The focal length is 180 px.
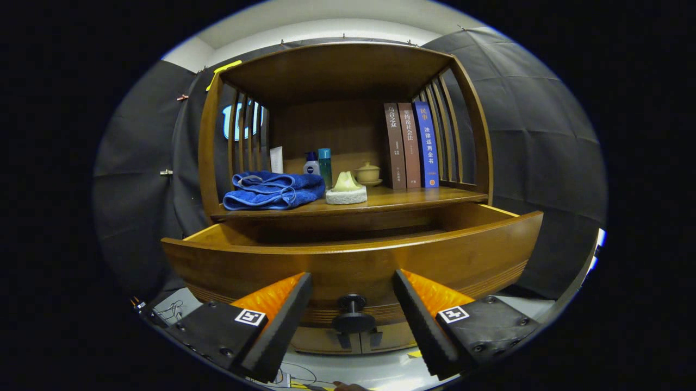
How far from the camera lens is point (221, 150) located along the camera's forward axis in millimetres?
818

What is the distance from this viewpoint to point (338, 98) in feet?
1.705

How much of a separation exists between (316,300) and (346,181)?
22.1 cm

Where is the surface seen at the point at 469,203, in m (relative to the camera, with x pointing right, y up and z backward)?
(0.226, -0.001, -0.288)

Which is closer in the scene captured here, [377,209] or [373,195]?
[377,209]

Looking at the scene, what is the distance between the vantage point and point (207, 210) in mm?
254

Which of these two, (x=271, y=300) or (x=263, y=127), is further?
(x=263, y=127)

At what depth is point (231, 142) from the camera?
32.5cm

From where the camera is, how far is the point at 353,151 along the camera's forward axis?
1.896 ft

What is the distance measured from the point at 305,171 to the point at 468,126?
0.854 metres

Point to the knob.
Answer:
(353, 314)

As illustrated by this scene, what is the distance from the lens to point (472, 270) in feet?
0.492

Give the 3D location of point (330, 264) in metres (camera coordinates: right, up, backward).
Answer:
(-0.018, -0.060, -0.143)

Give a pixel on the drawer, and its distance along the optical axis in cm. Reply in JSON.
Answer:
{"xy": [354, 255], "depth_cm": 14.2}

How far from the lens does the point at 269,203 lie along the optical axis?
0.943 feet

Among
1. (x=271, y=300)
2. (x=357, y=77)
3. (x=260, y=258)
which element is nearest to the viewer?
(x=271, y=300)

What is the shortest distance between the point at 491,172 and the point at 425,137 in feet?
0.671

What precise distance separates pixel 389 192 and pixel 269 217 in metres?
0.260

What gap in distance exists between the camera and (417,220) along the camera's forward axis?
42.4 centimetres
